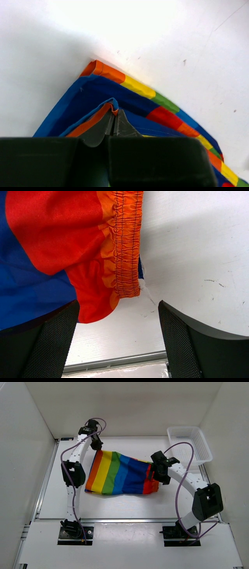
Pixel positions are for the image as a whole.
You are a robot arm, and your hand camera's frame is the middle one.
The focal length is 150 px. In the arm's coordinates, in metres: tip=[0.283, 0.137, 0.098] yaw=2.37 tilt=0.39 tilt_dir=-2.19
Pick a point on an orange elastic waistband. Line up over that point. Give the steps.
Orange elastic waistband: at (124, 242)
Where the gripper would land: (122, 282)
Error right in the picture ≈ 0.003 m
Error up in the picture ≈ 0.050 m
Picture right, in the arm's axes = (cos(yaw), sin(yaw)) = (cos(2.37), sin(2.37)) = (-0.717, 0.697)
Picture up, in the arm's axes = (-sin(yaw), cos(yaw)) = (-0.697, -0.717)
Move = error right × picture right + error up × picture up = 0.003 × (-0.717, 0.697) + 0.050 × (-0.697, -0.717) = (-0.037, -0.034) m
Target = tip + move = (0.283, 0.137) + (-0.037, -0.034) = (0.246, 0.103) m
Distance to move = √((-0.037)² + (-0.034)²) = 0.050 m
Lined up before the move (within 0.02 m)? 0.050 ≥ 0.02, so no
